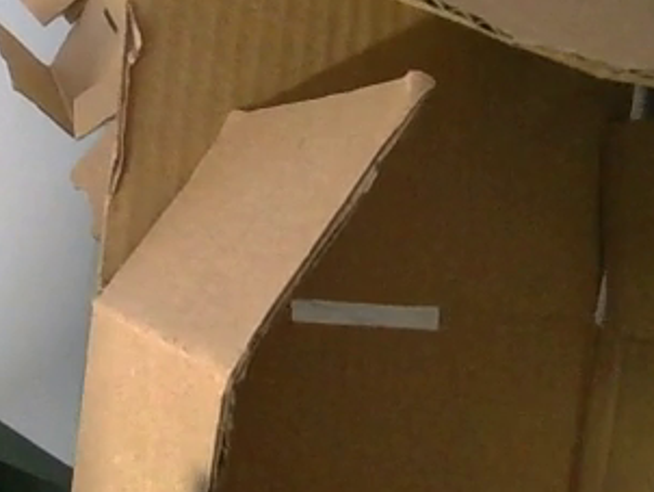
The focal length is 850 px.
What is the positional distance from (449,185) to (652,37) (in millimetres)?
42

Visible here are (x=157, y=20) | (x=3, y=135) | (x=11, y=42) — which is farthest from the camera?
(x=3, y=135)

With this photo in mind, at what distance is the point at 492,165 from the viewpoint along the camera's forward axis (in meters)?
0.161

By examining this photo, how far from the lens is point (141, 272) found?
11.8 cm

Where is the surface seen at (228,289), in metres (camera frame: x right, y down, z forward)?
(-0.012, 0.005, 0.097)

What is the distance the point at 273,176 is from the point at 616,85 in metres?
0.090

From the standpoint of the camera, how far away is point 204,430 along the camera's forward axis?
88 mm

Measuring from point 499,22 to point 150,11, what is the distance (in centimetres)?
4.8

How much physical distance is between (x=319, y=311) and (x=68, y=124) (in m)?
0.339

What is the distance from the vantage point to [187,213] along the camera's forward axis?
4.77 inches

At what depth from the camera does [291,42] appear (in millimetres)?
130

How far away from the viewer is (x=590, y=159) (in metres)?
0.173

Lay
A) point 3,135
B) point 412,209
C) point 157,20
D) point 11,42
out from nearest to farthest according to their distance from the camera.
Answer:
point 157,20 < point 412,209 < point 11,42 < point 3,135

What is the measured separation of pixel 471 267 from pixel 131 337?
2.92 inches

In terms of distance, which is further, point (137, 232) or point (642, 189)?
point (642, 189)

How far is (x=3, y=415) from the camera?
2.016ft

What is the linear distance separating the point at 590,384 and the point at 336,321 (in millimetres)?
59

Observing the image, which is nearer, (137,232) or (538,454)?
(137,232)

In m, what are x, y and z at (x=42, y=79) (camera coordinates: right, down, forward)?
(-0.163, -0.096, 0.466)

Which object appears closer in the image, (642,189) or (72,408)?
(642,189)

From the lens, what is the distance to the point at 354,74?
13.6 centimetres

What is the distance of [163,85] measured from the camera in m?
0.123

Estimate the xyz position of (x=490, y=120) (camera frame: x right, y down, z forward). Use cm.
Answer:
(2.9, -2.3, 15.9)
